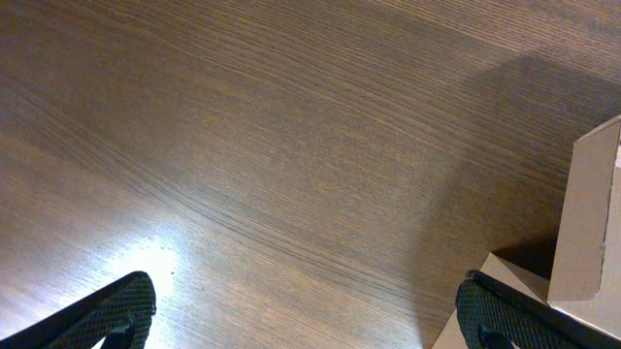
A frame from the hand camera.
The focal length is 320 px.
Query: Tell me the along-axis distance from the gripper's tips to the box @ (585,282). Answer in m. Tell me briefly.
Result: Approx. 0.070 m.
Query: What direction, left or right, puts the gripper in line with the box @ (585,282)? Tell me briefly.
Result: Right, I think.
